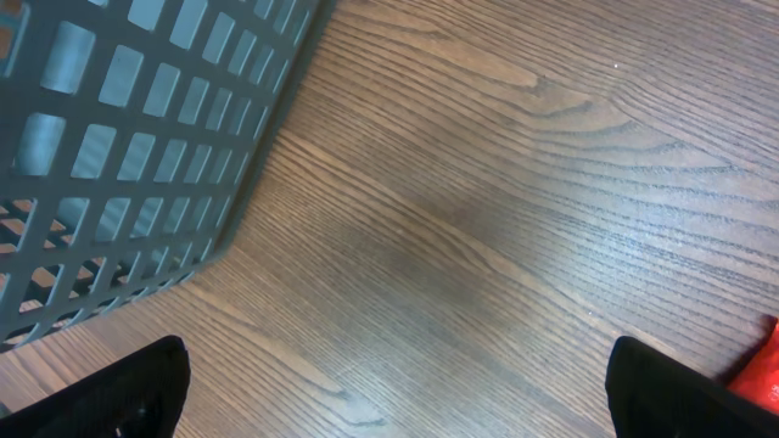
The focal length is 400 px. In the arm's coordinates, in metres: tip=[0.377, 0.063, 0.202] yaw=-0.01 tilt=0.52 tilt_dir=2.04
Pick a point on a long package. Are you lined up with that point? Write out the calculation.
Long package: at (760, 372)
Spot straight below the gripper: (461, 267)
Error right in the picture ~ 0.181 m
Error up in the picture ~ -0.057 m
Picture right, in the arm's axes = (cos(yaw), sin(yaw)) = (cos(-0.01), sin(-0.01)) = (1.000, -0.010)
Picture up, in the arm's axes = (-sin(yaw), cos(yaw)) = (0.010, 1.000)
Move = error right * picture right + error up * picture up = 0.181 * (1.000, -0.010) + (-0.057) * (0.010, 1.000) = (0.180, -0.059) m
Target = tip + move = (0.377, 0.063) + (0.180, -0.059) = (0.557, 0.004) m
Length of the move = sqrt(0.180**2 + (-0.059)**2) = 0.189 m
Lined up (within 0.02 m)? 0.189 >= 0.02, so no
